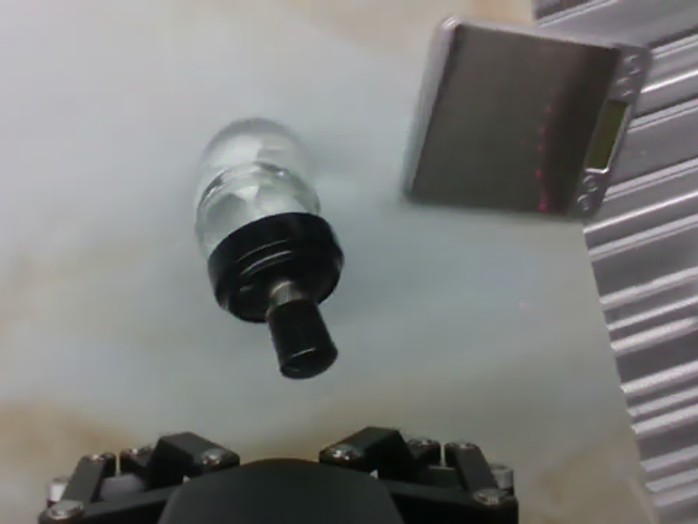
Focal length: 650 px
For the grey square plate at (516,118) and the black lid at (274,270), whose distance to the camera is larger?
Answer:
the grey square plate
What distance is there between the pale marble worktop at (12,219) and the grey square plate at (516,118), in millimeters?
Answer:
311 millimeters
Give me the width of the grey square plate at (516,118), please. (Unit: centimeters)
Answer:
12.5 centimeters
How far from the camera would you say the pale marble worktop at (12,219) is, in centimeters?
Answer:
40.9 centimeters
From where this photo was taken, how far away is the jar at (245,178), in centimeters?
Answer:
31.5 centimeters
